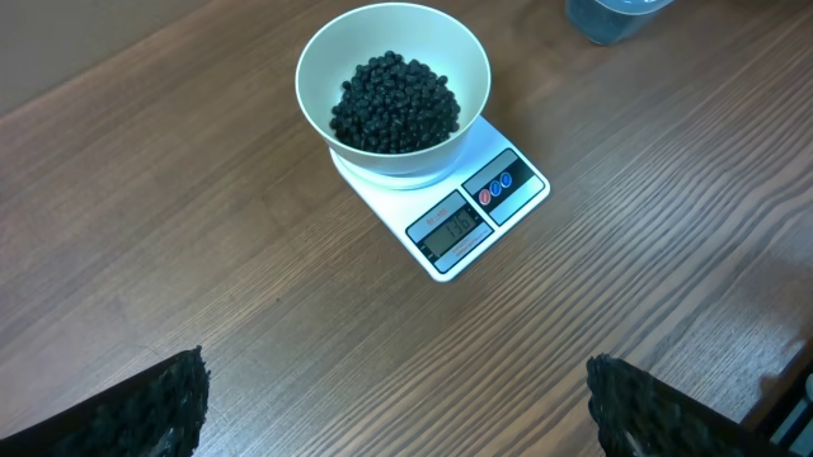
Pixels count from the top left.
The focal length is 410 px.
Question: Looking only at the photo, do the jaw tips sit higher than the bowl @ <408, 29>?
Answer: no

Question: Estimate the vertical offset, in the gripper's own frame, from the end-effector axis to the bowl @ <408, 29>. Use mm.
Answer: up: 71 mm

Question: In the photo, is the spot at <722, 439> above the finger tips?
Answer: no

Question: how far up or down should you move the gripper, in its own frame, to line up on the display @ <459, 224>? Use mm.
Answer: down: 95 mm

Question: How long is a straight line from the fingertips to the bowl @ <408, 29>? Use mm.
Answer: around 376 mm

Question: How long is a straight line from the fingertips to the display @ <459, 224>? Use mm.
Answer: around 302 mm

